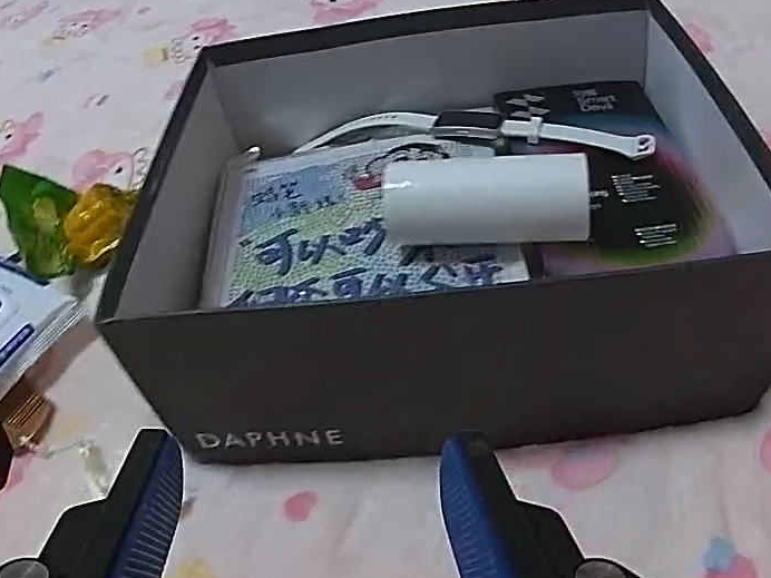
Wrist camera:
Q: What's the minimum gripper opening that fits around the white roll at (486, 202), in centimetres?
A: 4.5 cm
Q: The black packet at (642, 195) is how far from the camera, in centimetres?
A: 34.1 cm
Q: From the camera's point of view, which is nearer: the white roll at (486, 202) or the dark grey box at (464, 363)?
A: the dark grey box
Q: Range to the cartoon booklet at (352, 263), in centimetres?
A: 35.8 cm
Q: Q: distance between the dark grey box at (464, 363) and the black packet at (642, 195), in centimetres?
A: 16.1 cm
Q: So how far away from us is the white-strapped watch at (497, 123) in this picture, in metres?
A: 0.398 m
